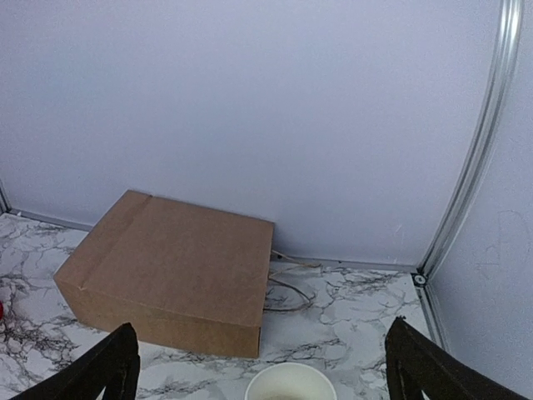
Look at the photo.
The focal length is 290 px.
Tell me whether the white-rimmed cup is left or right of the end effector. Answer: right
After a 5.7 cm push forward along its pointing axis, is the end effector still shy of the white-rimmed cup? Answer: yep
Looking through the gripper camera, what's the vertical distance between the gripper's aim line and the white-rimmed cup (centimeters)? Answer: down 20.4 cm
